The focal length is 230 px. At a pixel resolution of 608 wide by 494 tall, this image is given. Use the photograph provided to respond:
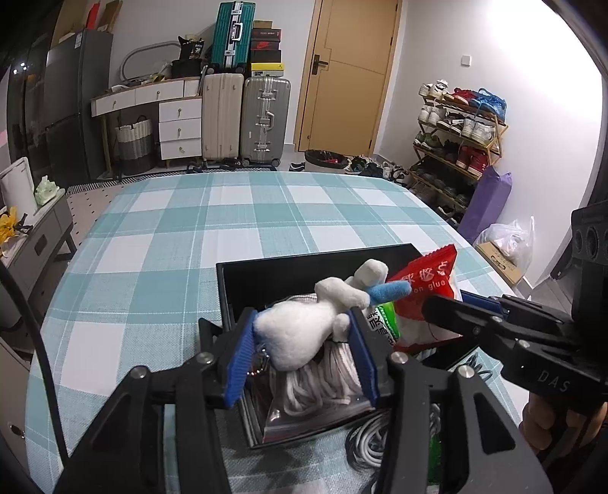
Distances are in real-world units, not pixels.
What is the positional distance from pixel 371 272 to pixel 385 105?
2.653 m

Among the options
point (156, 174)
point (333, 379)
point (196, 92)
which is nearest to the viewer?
point (333, 379)

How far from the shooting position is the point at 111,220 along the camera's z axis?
0.940 feet

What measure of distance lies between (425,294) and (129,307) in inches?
10.21

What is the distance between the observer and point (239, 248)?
0.929 ft

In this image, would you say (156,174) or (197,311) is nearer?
(197,311)

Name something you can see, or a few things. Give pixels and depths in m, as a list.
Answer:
- white plush toy (304, 331): 0.111 m
- green packet (384, 319): 0.178 m
- black box (266, 274): 0.169 m
- teal checked tablecloth (190, 236): 0.287 m

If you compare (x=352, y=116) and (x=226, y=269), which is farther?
(x=352, y=116)

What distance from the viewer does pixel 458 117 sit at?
3.556ft

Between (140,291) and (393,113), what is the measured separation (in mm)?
2653

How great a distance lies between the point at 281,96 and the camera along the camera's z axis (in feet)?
4.717

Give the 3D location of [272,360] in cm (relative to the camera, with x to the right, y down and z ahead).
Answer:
(-1.5, 5.4, 10.9)

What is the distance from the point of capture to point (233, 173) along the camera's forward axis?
0.474 meters

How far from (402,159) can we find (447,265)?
2332 millimetres

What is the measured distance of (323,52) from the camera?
1.594m

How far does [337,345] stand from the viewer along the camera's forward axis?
128 millimetres

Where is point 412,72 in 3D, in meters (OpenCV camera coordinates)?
(1.088, -1.779, 1.588)

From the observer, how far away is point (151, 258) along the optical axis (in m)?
0.242
